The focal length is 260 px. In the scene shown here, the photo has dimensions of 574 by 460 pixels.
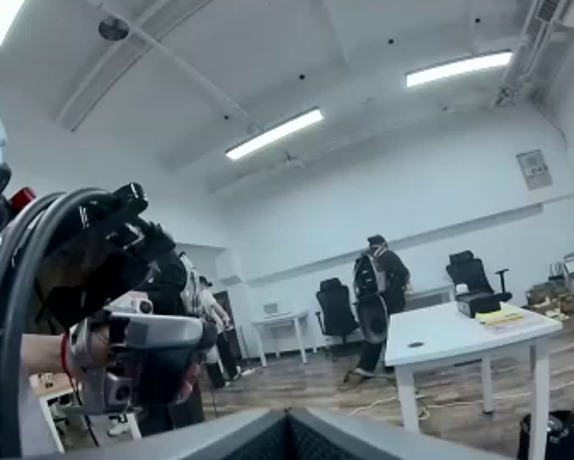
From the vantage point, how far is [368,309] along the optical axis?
2232mm

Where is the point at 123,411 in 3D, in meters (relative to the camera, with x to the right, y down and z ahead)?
(-0.171, 0.179, 0.194)

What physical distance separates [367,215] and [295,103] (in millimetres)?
1861

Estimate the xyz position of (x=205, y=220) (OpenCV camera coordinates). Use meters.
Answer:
(-1.356, -0.179, 4.204)

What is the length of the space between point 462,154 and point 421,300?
2.239 metres

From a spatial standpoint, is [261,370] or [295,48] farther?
[261,370]

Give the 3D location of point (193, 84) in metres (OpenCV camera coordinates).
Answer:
(-1.021, -1.654, 2.687)

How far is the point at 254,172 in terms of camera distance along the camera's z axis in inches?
167.10

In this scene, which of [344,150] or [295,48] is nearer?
[295,48]

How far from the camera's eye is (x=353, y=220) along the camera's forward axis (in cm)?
387.9

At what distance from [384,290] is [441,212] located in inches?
76.01

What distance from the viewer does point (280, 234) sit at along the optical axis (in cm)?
431.2

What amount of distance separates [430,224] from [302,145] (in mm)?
2232

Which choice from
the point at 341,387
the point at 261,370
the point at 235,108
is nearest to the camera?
the point at 341,387

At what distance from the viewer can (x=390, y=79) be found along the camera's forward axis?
302.2 centimetres

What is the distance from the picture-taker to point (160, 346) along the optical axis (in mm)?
199

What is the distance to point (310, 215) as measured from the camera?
4143 mm

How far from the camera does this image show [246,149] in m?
3.040

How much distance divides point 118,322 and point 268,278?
166.50 inches

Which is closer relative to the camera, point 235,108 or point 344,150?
point 235,108

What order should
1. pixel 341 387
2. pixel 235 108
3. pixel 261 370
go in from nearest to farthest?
pixel 341 387 → pixel 235 108 → pixel 261 370

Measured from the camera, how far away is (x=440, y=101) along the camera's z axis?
3219mm

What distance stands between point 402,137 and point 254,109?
7.235 feet
